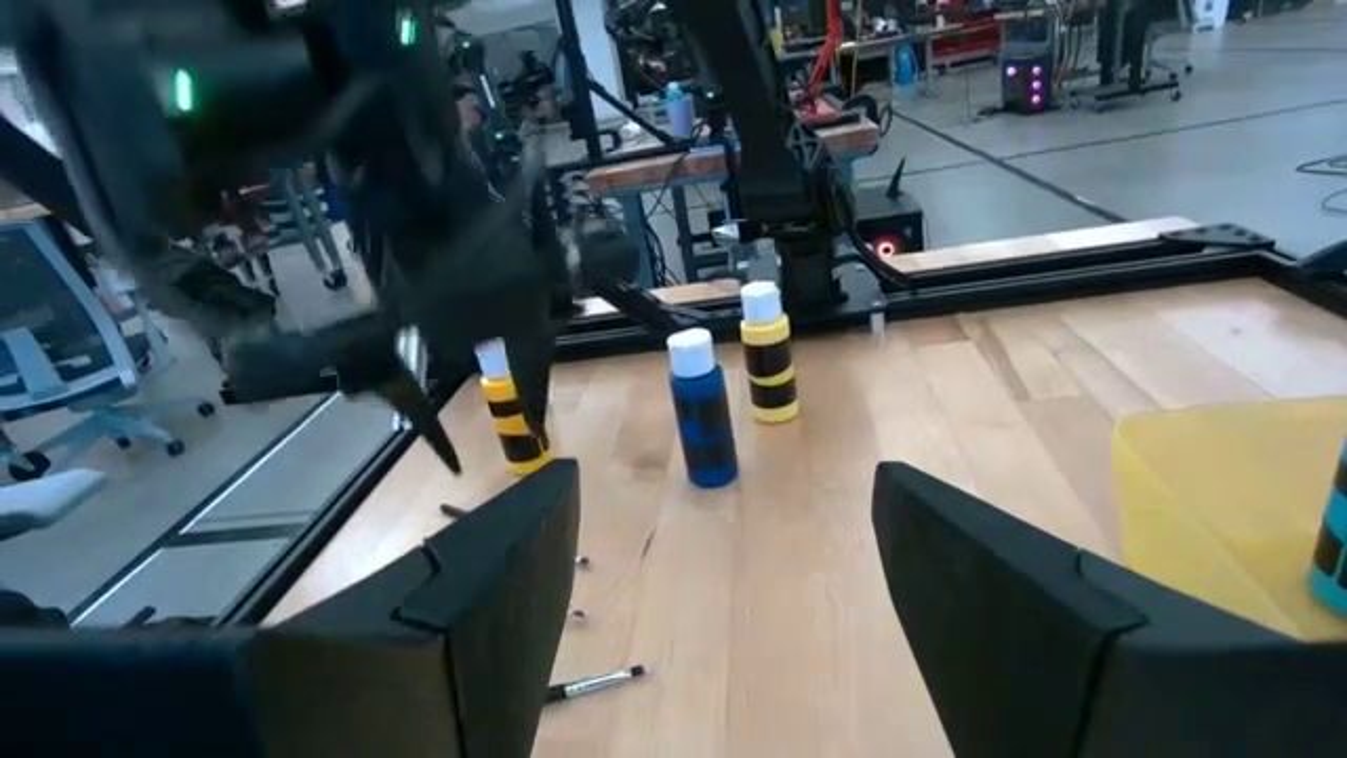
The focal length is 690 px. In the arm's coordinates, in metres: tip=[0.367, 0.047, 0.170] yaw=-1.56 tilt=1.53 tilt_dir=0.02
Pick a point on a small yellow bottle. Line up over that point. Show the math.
Small yellow bottle: at (765, 327)
Where the gripper would land: below the image
Offset right in the image ≈ 0.035 m
Offset up in the image ≈ 0.351 m
Image right, in the arm's axes = (cos(yaw), sin(yaw)) = (cos(-1.56), sin(-1.56)) = (0.011, -1.000)
Image up, in the arm's axes = (-sin(yaw), cos(yaw)) = (1.000, 0.011)
Move = offset right * image right + offset up * image up = 0.035 * (0.011, -1.000) + 0.351 * (1.000, 0.011) = (0.351, -0.031) m
Target = tip + move = (0.367, 0.047) + (0.351, -0.031) = (0.718, 0.016) m
Length of the move = sqrt(0.351^2 + (-0.031)^2) = 0.352 m
Lined up before moving (within 0.02 m)? 0.352 >= 0.02, so no
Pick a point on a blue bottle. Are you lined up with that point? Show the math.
Blue bottle: at (695, 371)
Where the gripper would land: below the image
Offset right in the image ≈ -0.015 m
Offset up in the image ≈ 0.284 m
Image right, in the arm's axes = (cos(yaw), sin(yaw)) = (cos(-1.56), sin(-1.56)) = (0.011, -1.000)
Image up, in the arm's axes = (-sin(yaw), cos(yaw)) = (1.000, 0.011)
Move = offset right * image right + offset up * image up = -0.015 * (0.011, -1.000) + 0.284 * (1.000, 0.011) = (0.284, 0.018) m
Target = tip + move = (0.367, 0.047) + (0.284, 0.018) = (0.651, 0.065) m
Length of the move = sqrt(0.284^2 + 0.018^2) = 0.285 m
Lined up (within 0.02 m)? 0.285 >= 0.02, so no
